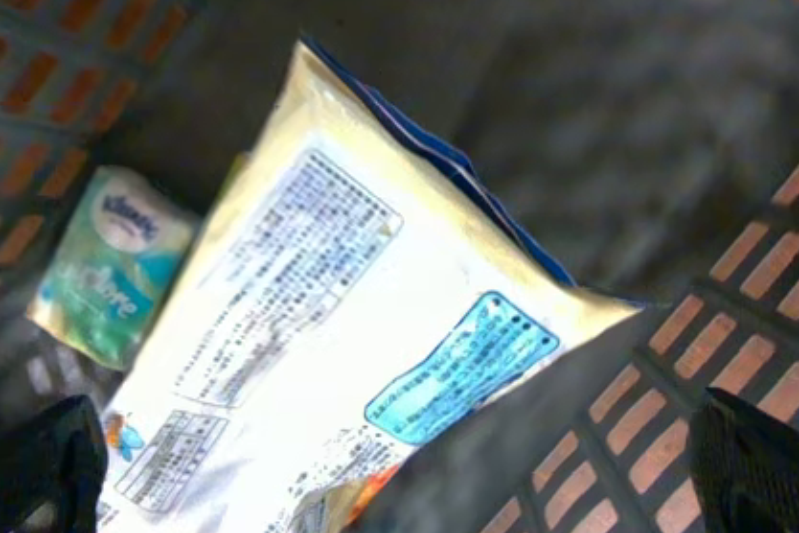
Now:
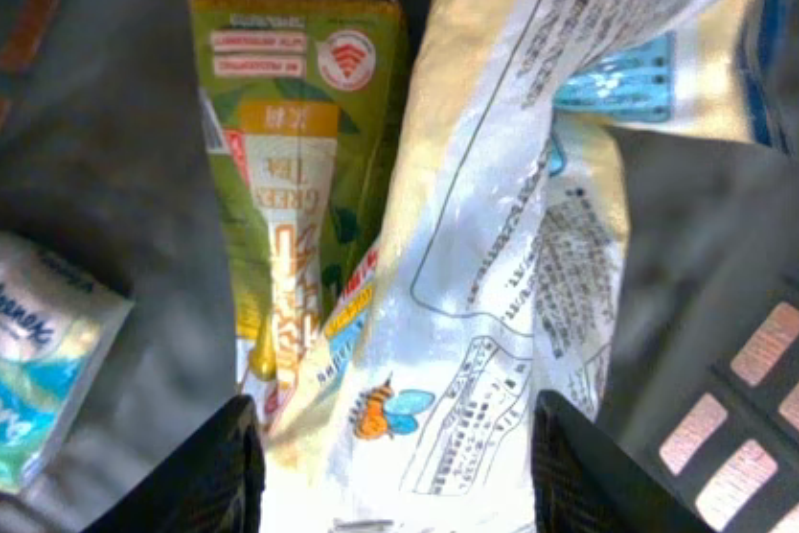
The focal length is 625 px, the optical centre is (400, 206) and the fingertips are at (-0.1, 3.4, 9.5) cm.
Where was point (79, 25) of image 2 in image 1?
[187, 42]
